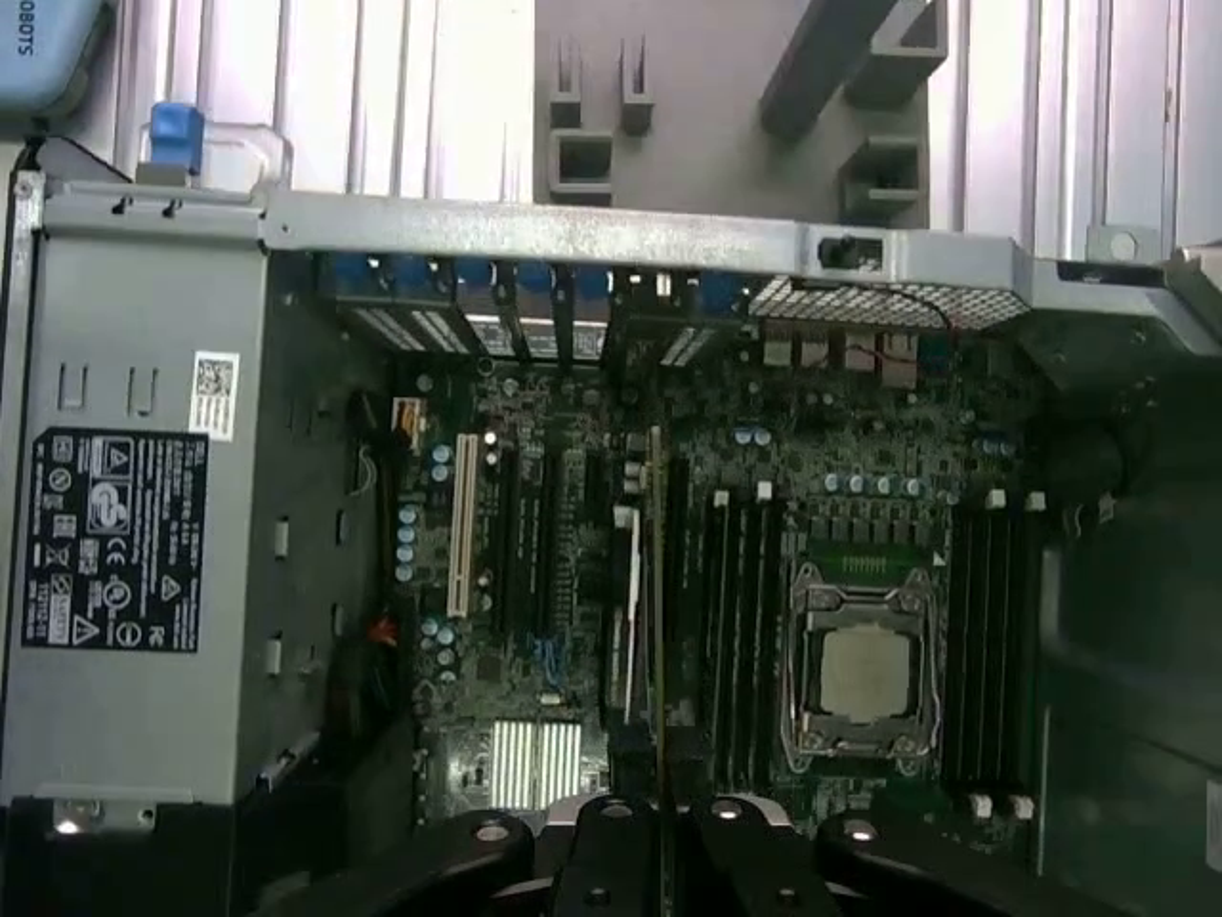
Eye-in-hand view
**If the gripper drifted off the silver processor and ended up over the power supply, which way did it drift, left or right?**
left

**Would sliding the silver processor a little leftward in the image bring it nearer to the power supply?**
yes

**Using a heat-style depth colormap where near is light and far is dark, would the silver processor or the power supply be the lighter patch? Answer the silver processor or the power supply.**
the power supply

